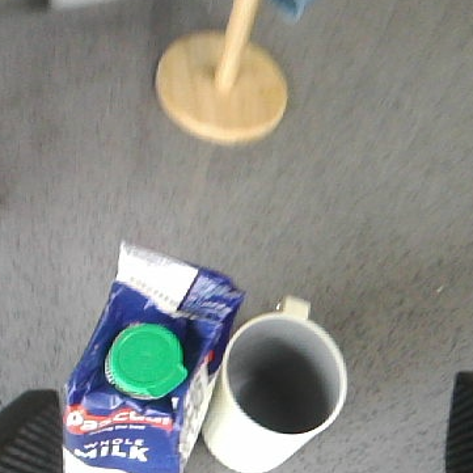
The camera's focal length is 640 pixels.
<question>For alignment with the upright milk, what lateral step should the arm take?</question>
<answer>left 5.2 cm</answer>
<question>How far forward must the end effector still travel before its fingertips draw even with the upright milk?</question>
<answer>15.0 cm</answer>
